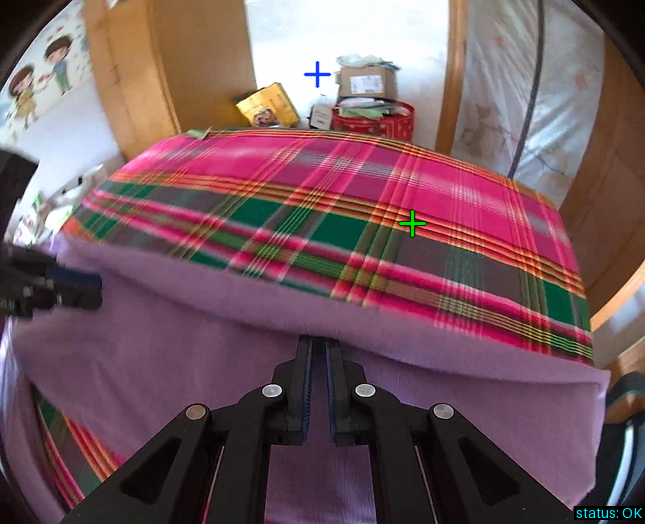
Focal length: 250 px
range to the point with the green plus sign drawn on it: 7.4 in
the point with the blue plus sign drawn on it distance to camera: 34.2 in
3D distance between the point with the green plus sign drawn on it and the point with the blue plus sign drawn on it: 44.3 in
